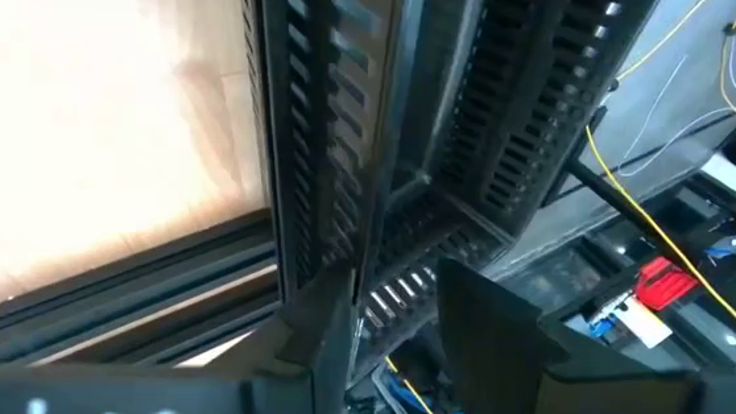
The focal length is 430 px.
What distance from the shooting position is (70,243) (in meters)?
0.17

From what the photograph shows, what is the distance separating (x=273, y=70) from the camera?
4.28 inches

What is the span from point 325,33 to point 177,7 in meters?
0.06

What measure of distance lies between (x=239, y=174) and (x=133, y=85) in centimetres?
6.4

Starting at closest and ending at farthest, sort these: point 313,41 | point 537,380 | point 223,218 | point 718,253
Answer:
1. point 537,380
2. point 313,41
3. point 223,218
4. point 718,253

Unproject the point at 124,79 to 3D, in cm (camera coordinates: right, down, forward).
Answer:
(-8.0, -4.2, 13.6)

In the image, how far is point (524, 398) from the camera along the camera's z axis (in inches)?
2.61

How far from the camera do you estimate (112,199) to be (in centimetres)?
16.6

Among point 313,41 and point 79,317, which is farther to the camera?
point 79,317

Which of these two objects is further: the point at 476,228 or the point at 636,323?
the point at 636,323

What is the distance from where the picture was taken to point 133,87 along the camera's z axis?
0.14 m

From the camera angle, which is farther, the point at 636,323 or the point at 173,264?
the point at 636,323

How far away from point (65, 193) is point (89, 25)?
0.07 meters

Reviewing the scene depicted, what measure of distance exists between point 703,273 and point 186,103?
8.090ft

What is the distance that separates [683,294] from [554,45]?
2528mm

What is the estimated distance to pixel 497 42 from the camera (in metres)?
0.18

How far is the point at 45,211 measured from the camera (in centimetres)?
15.4

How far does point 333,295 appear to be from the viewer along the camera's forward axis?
87 mm

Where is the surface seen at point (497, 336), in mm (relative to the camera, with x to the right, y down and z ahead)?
(22, 23, 75)

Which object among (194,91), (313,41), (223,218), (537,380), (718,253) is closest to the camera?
(537,380)

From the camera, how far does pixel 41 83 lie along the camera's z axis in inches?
4.86

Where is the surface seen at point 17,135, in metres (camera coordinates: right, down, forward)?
(-0.112, -0.023, 0.130)

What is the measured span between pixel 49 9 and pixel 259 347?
11.4cm
